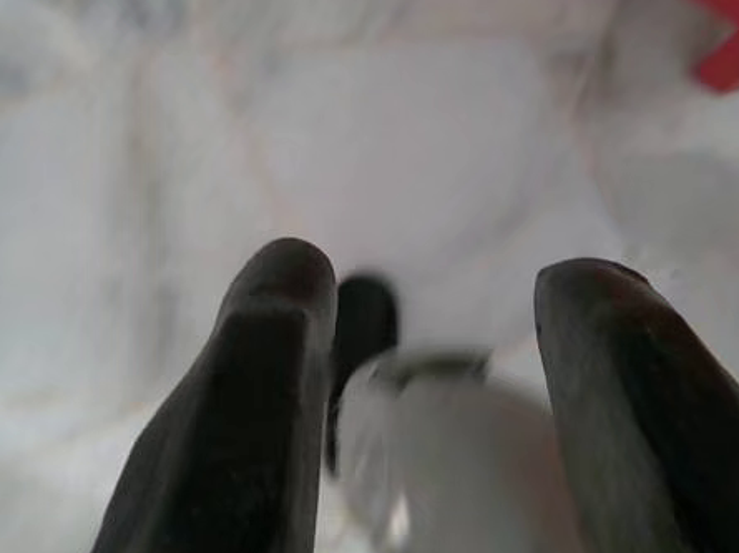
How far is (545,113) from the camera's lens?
0.645m

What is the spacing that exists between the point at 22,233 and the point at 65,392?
0.493ft

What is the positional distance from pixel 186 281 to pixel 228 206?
0.257 ft

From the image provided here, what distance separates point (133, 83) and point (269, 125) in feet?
0.427

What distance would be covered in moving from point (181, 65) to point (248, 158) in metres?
0.106

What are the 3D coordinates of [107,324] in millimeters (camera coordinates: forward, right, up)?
(628, -239, -44)

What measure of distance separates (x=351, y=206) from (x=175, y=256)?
0.551 ft

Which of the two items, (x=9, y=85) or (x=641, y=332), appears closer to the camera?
(x=641, y=332)

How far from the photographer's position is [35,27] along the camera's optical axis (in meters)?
0.617

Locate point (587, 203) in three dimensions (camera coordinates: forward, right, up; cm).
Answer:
(65.1, 21.0, 7.1)

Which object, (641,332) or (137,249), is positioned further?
(137,249)

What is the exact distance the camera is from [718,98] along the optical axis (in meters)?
0.666

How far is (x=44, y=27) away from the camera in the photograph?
618 millimetres

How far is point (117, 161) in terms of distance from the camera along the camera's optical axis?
0.624m

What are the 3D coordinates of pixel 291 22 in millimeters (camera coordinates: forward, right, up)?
(627, -73, 238)

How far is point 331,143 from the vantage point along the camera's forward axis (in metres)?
0.632

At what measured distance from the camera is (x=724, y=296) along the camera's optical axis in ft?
2.187

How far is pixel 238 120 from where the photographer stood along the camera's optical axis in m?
0.627

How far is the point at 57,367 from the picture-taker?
0.627m

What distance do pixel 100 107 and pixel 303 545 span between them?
2.060 ft

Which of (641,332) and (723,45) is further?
(723,45)
